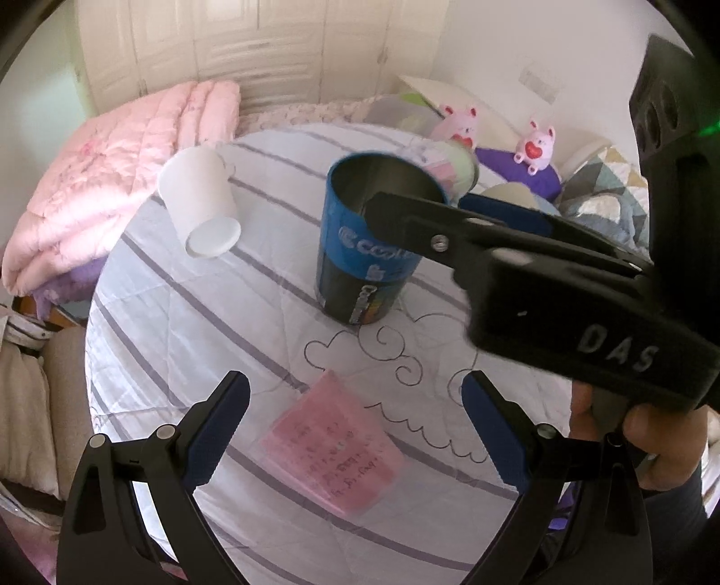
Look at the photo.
The camera is separated from the round striped table at pixel column 189, row 341 by eighteen centimetres.
The range from the camera to the pink cup at pixel column 335, row 455 is eleven centimetres.
The range from the camera to the white cup at pixel column 200, row 202 is nineteen centimetres.
